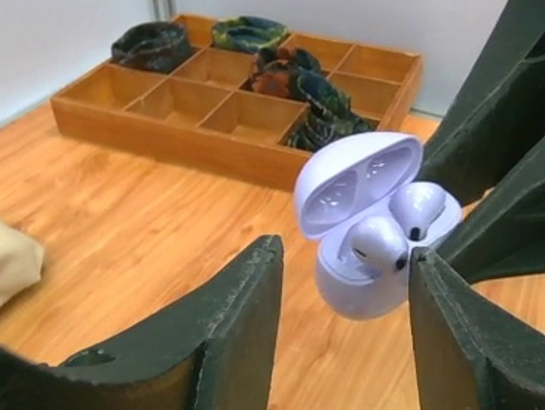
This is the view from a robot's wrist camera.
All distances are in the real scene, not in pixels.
Operator: Next, the distance between the spot at (521, 287) and the spot at (98, 173).
Robot: 16.7 inches.
Operator: Tell me the distance between the camera and the spot at (77, 323).
Robot: 18.3 inches.
Operator: The spot at (165, 107) and the spot at (186, 67): distance?
Robot: 2.3 inches.
Operator: What is the distance between the camera and the spot at (9, 161)?
Robot: 25.1 inches.
